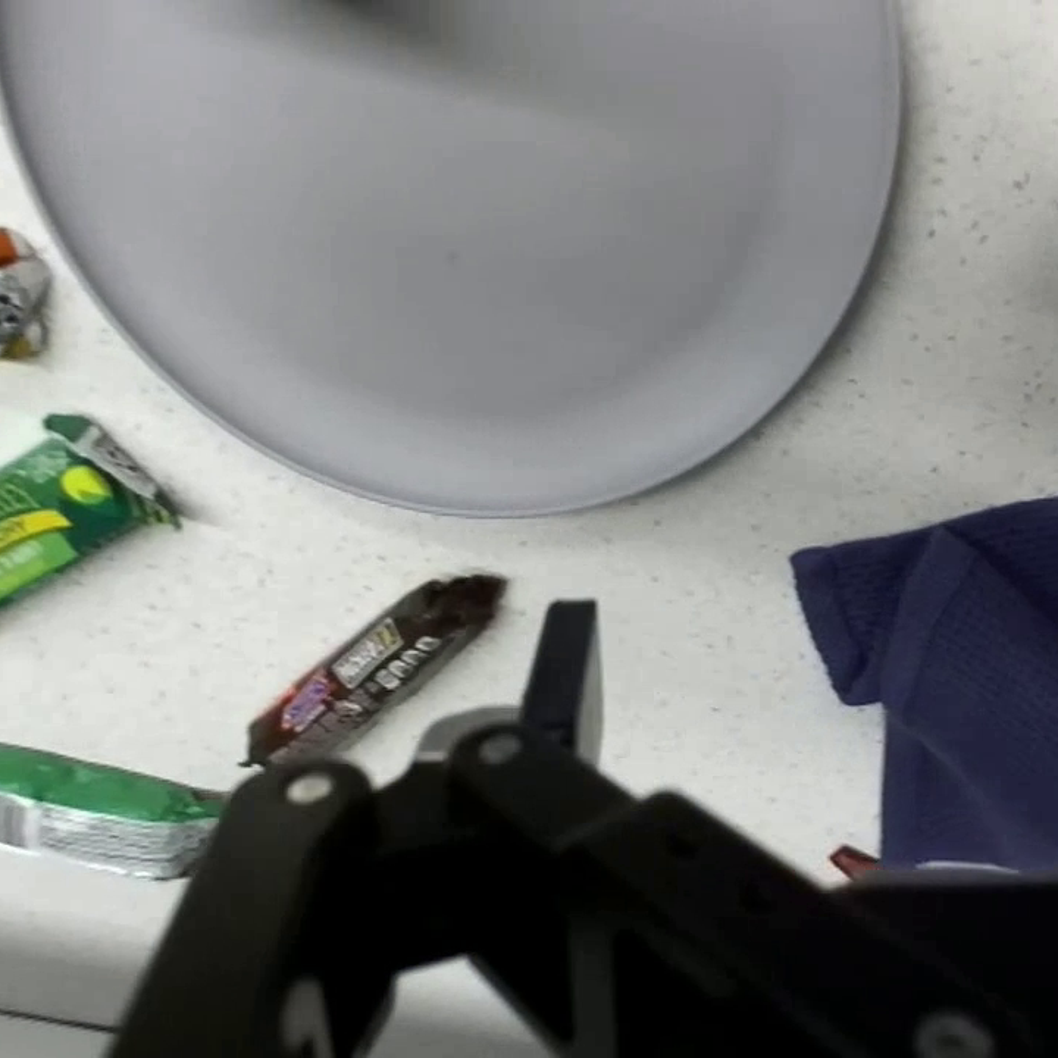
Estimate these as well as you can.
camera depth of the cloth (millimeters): 351
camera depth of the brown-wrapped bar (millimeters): 407
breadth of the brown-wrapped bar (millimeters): 32
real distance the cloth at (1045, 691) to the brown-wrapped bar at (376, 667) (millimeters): 240
